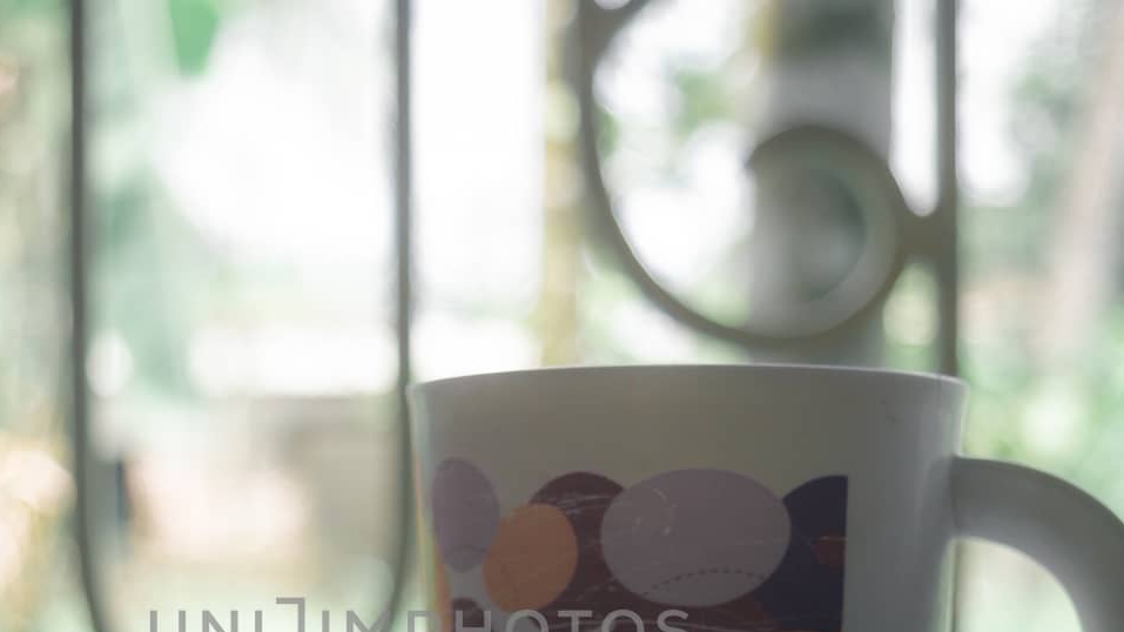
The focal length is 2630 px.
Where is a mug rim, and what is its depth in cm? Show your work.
Location: (694, 372)
Opposite edges: (409, 388), (961, 381)
Size in pixels = √((961 − 409)² + (388 − 381)²) = 552 px
Real size ≈ 8.1 cm
Depth = focal length × real size / size in pixels = 2630 × 8.1 / 552 = 38.6 cm
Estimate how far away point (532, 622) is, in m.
0.389
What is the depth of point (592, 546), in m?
0.384
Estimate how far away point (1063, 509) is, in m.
0.390
